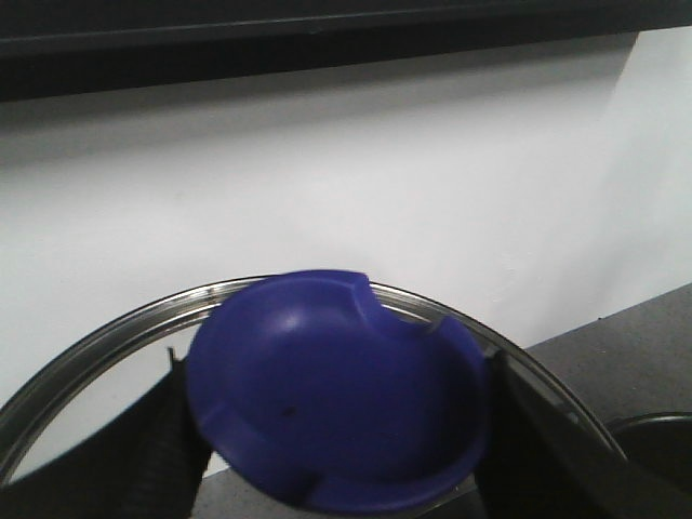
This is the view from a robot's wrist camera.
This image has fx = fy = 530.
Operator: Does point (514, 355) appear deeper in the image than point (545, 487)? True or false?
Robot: True.
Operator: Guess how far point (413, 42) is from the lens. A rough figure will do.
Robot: 265 mm.
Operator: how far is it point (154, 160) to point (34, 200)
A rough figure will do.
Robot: 62 mm.
